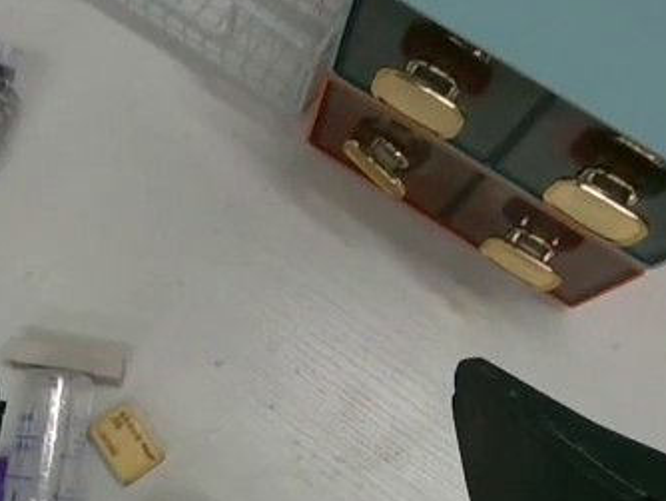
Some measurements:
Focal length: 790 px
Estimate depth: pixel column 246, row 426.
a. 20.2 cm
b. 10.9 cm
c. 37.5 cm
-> c
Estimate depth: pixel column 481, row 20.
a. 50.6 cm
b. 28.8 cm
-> b
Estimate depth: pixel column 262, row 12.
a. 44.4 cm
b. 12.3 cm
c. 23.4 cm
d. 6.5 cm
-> a
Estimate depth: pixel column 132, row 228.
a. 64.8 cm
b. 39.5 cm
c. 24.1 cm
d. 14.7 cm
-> b
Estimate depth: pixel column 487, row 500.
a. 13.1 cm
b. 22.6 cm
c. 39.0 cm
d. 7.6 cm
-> a
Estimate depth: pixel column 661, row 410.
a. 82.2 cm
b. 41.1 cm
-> b
